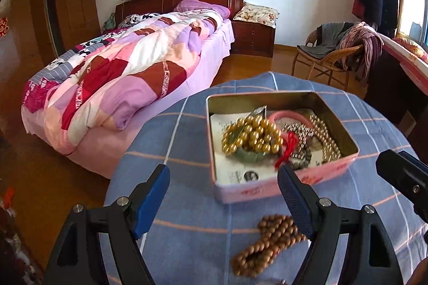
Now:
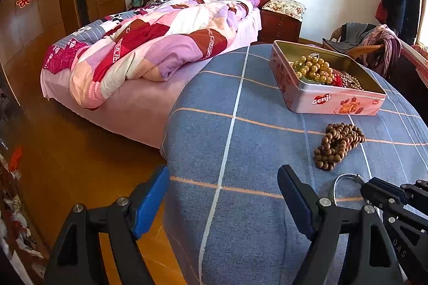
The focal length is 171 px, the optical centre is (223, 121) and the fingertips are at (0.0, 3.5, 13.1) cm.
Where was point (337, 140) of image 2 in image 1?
[259, 252]
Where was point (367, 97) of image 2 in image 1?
[327, 168]
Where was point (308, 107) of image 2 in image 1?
[237, 199]
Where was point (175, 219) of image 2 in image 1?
out of view
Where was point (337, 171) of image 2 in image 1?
[260, 276]
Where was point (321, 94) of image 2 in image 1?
[250, 189]
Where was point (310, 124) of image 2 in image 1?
[238, 218]
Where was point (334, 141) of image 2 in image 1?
[253, 254]
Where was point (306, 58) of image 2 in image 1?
[244, 121]
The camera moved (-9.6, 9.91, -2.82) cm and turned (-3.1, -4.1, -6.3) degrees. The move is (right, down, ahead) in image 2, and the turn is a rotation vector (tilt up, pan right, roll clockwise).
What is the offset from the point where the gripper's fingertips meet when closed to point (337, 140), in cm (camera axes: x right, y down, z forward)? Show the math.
Match in image 1: (259, 252)
Lens distortion: too large to triangulate
Depth by eye ~ 15.9 cm
Right of the camera ~ 12.8 cm
Down from the camera ~ 2.1 cm
Offset = (right, down, depth) - fingertips = (12.8, 2.1, 15.9) - (0.0, 3.5, 13.1) = (12.8, -1.4, 2.8) cm
Between the fingers? no
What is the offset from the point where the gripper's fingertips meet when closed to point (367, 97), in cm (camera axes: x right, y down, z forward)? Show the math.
Match in image 1: (327, 168)
Lens distortion: too large to triangulate
Depth by eye ~ 19.3 cm
Right of the camera ~ 22.6 cm
Down from the camera ~ -3.8 cm
Offset = (right, down, depth) - fingertips = (22.6, -3.8, 19.3) - (0.0, 3.5, 13.1) = (22.6, -7.3, 6.2) cm
Between the fingers? no
